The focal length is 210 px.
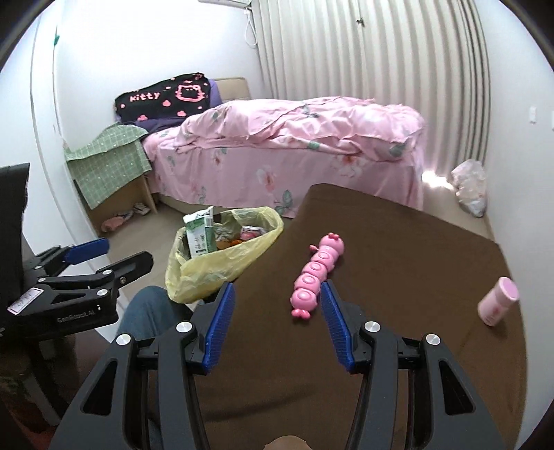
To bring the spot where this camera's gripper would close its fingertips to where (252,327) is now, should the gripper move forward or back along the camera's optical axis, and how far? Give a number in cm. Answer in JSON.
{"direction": "forward", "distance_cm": 10.9}

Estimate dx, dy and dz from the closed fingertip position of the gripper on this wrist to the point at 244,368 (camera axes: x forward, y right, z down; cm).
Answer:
(6.7, -3.7, 11.1)

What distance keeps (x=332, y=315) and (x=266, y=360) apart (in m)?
0.15

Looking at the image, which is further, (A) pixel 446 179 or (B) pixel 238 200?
(A) pixel 446 179

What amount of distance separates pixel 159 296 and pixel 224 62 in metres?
2.69

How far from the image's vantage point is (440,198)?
1.45 metres

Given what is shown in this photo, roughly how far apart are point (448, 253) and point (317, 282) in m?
0.30

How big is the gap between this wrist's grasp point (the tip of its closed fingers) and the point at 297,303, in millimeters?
127

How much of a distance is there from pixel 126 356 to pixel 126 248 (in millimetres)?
1631

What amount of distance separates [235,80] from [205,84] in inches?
18.92

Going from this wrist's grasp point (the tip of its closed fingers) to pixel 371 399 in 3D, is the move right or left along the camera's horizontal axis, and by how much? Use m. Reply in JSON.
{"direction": "right", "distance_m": 0.025}

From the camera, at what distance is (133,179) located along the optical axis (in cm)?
134.5

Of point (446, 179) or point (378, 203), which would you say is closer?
point (378, 203)

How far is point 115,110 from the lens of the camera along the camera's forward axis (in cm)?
125.2

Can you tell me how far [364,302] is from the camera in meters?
0.26

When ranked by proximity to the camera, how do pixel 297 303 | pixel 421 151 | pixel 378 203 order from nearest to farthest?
1. pixel 297 303
2. pixel 378 203
3. pixel 421 151

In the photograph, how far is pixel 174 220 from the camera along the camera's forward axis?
150.7 cm

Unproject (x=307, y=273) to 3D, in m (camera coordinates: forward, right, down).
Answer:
(0.279, 0.039, 0.054)

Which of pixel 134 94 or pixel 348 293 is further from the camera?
pixel 134 94

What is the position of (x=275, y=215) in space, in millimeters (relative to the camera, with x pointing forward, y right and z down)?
(422, -4, -34)

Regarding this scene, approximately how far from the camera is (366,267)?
31.2 centimetres

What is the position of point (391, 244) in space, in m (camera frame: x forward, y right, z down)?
(0.353, 0.207, 0.022)

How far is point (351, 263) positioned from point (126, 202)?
2.01m

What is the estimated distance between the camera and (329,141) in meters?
0.56

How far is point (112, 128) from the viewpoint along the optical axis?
3.962ft

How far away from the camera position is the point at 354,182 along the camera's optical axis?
22.45 inches

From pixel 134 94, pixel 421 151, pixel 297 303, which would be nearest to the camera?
pixel 297 303
